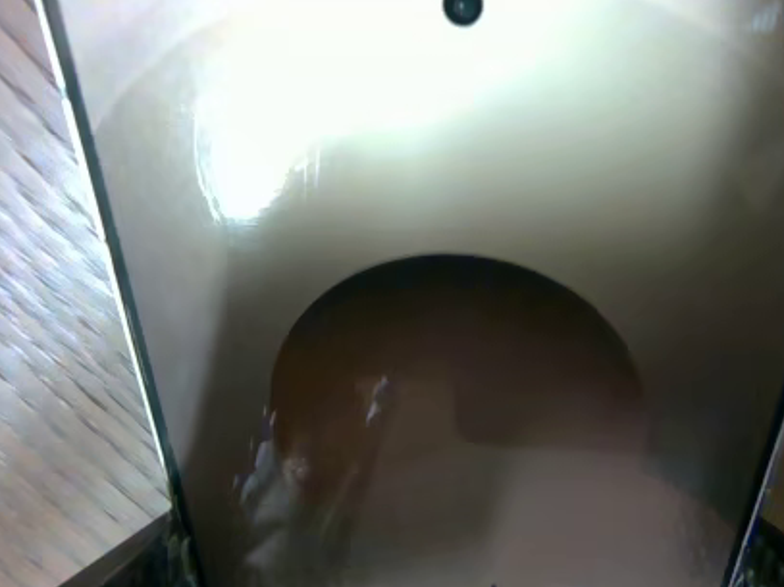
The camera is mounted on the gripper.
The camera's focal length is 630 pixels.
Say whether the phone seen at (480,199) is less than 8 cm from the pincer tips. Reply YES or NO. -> YES
